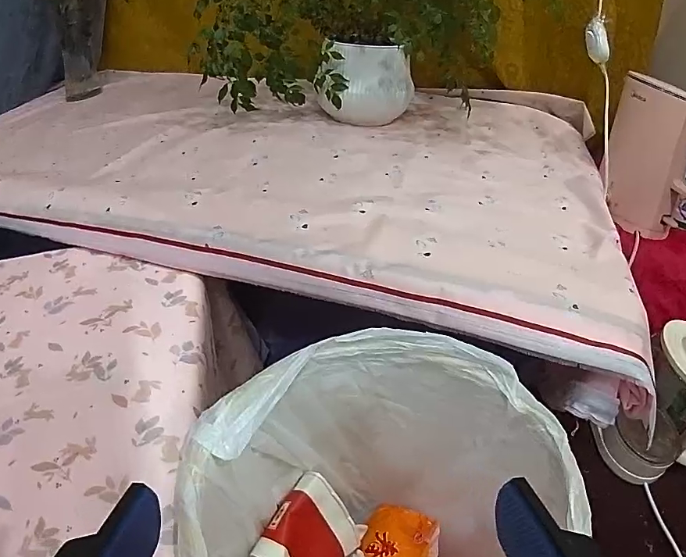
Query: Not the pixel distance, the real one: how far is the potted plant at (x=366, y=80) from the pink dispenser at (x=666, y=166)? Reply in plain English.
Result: The distance from the potted plant at (x=366, y=80) to the pink dispenser at (x=666, y=166) is 468 mm.
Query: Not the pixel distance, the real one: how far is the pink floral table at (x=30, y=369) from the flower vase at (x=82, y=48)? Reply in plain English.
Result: The distance from the pink floral table at (x=30, y=369) to the flower vase at (x=82, y=48) is 998 mm.
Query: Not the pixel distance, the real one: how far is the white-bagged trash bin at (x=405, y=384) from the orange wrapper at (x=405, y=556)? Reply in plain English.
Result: The distance from the white-bagged trash bin at (x=405, y=384) to the orange wrapper at (x=405, y=556) is 156 mm.
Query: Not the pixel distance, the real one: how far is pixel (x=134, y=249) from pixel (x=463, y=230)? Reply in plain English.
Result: The distance from pixel (x=134, y=249) to pixel (x=463, y=230) is 337 mm.
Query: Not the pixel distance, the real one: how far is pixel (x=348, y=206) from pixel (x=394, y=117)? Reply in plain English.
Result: The distance from pixel (x=348, y=206) to pixel (x=394, y=117) is 318 mm.
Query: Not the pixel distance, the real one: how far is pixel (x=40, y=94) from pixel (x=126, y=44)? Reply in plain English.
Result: The distance from pixel (x=40, y=94) to pixel (x=126, y=44) is 285 mm.
